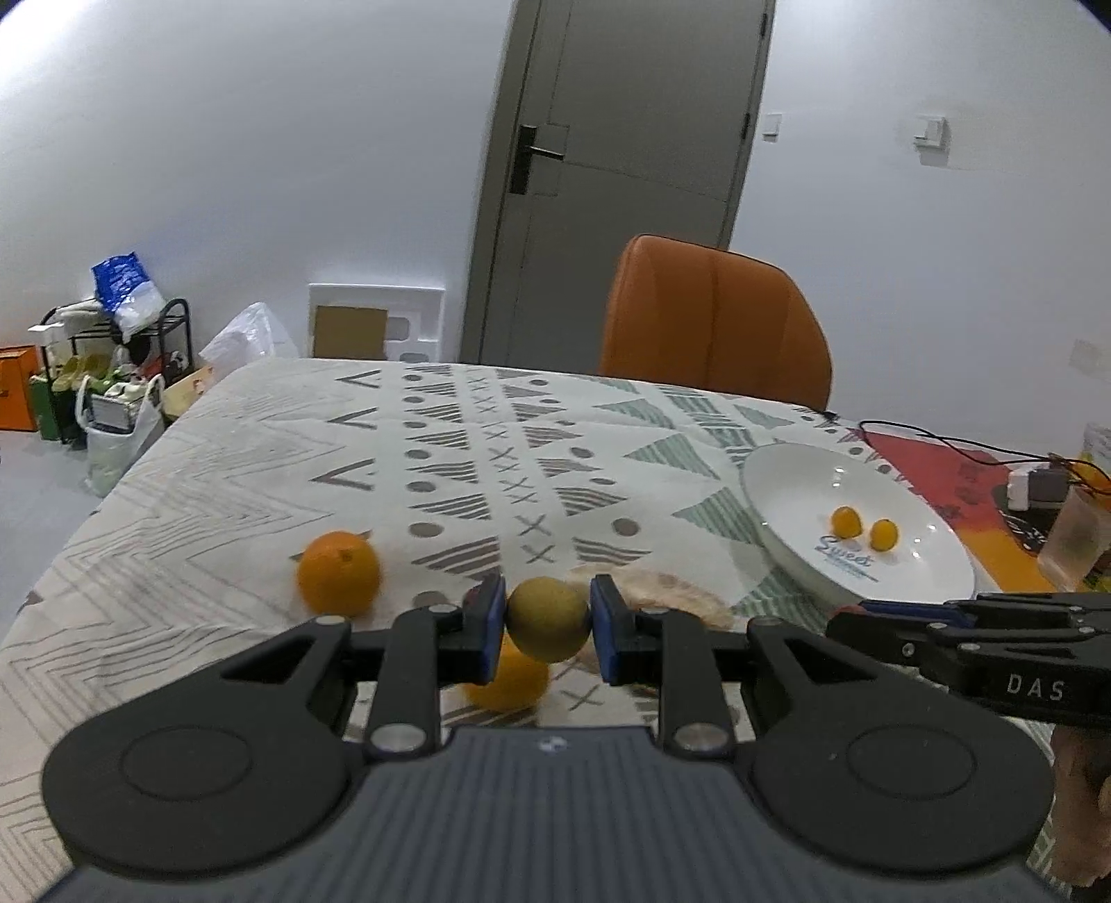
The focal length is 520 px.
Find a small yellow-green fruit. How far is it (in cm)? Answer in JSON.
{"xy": [548, 617], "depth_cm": 12.7}
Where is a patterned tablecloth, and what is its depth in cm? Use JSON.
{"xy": [485, 444], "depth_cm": 39.1}
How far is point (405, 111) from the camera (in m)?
1.279
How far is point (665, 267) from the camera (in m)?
0.766
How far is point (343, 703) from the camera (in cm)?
8.0
